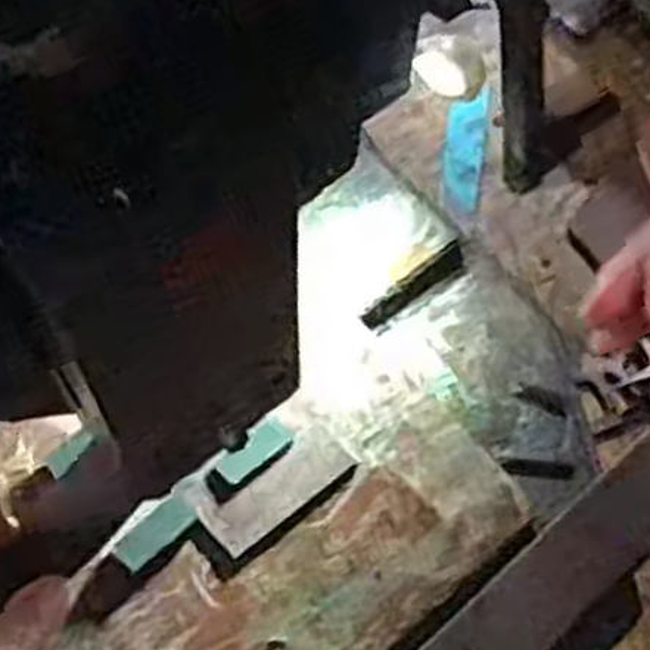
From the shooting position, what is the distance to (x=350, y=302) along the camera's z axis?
1.644 feet

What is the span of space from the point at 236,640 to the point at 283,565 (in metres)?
0.035

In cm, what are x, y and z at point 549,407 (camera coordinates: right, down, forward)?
(9.9, 3.7, 49.4)

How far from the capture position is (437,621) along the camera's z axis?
437 millimetres

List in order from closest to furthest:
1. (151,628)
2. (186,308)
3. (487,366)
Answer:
(186,308), (151,628), (487,366)

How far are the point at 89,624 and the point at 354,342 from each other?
163 mm

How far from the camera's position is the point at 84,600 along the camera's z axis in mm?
436

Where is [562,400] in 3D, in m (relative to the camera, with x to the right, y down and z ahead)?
(0.105, 0.034, 0.496)

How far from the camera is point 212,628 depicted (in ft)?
1.422

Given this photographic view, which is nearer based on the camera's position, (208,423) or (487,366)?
(208,423)

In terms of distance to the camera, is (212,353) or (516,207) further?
(516,207)

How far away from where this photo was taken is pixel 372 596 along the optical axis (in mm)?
438

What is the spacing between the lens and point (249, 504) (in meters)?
0.450

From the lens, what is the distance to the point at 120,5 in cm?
33.3

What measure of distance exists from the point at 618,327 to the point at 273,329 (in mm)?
120

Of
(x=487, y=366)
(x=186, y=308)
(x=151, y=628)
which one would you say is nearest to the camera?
(x=186, y=308)

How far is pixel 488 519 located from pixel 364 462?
0.056 meters

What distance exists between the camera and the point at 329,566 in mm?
444

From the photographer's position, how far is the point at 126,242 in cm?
34.3

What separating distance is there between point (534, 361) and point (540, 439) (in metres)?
0.038

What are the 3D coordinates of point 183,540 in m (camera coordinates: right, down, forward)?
(-0.057, 0.087, 0.443)

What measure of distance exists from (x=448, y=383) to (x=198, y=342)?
0.568ft

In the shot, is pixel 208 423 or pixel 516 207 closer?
pixel 208 423
